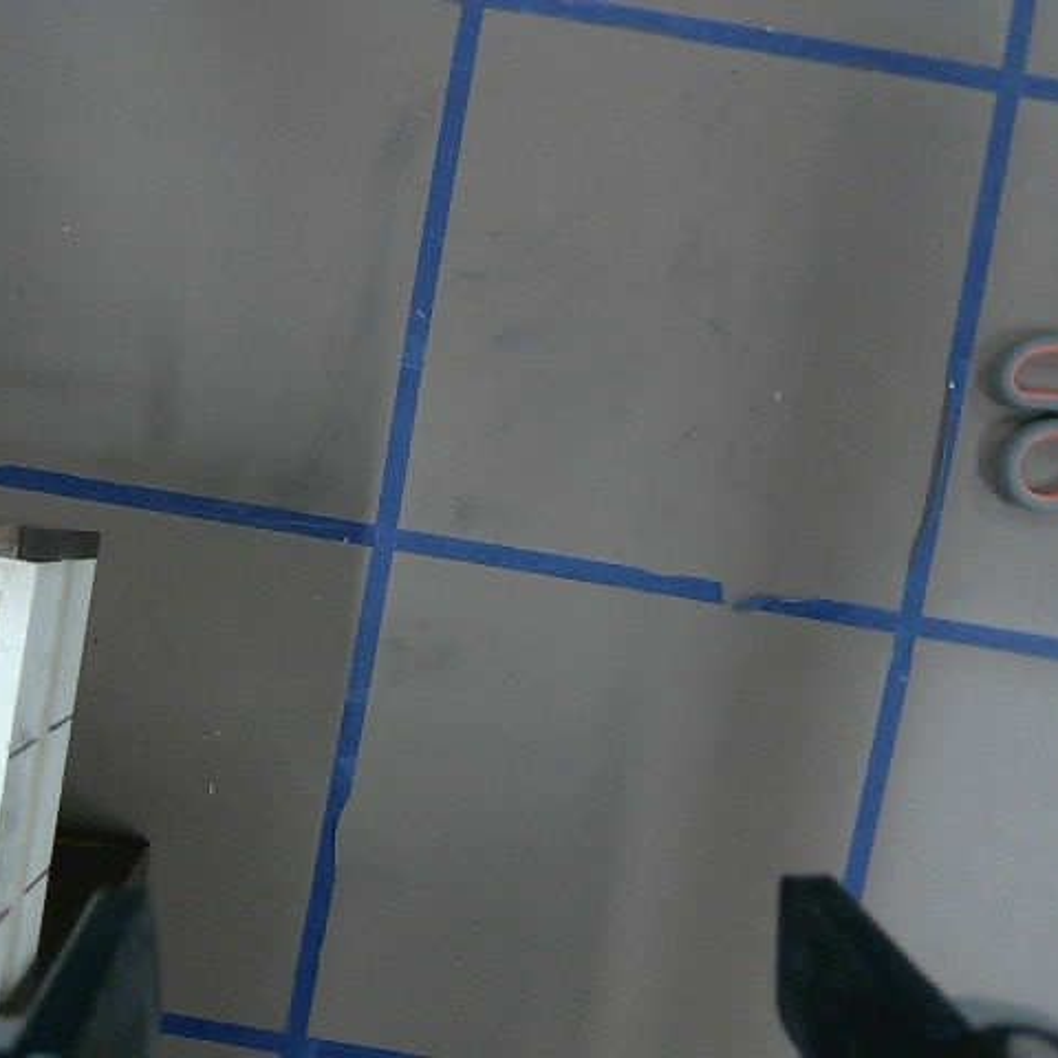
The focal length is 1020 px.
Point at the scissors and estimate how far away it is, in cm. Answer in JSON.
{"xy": [1052, 397], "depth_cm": 44.4}
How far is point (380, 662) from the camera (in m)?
0.462
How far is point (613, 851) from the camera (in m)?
0.468
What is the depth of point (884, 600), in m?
0.458
